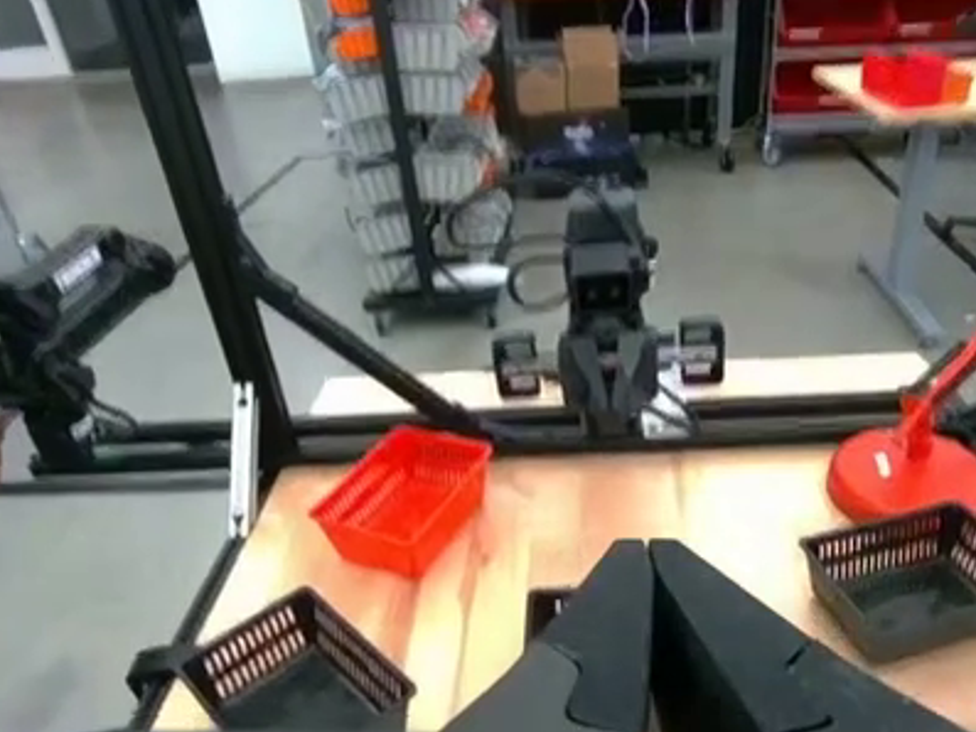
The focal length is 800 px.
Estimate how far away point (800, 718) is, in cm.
6.0
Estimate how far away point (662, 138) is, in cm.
438.0
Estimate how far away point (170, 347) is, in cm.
284.3
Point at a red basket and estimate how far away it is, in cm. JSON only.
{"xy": [401, 504], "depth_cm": 78.0}
